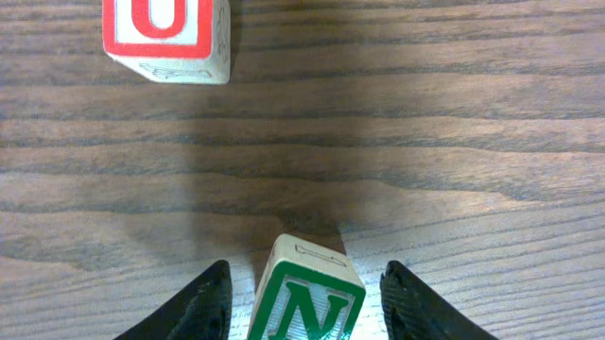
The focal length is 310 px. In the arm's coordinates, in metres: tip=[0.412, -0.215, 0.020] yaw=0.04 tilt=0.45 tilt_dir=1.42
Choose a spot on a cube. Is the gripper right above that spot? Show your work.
Cube: pixel (312, 291)
Going straight down, the gripper lands at: (301, 278)
Offset right in the image ≈ 0.003 m
Offset up in the image ≈ -0.002 m
Image right, in the arm's axes = (cos(yaw), sin(yaw)) = (cos(0.04), sin(0.04)) = (0.999, 0.040)
Image up, in the arm's axes = (-sin(yaw), cos(yaw)) = (-0.040, 0.999)
Move = offset right * image right + offset up * image up = 0.003 * (0.999, 0.040) + (-0.002) * (-0.040, 0.999) = (0.003, -0.002) m
Goal = tip + move = (0.412, -0.215) + (0.003, -0.002) = (0.415, -0.217) m
Distance to move = sqrt(0.003^2 + (-0.002)^2) = 0.004 m
Lined up (within 0.02 m)? 0.004 < 0.02, so yes
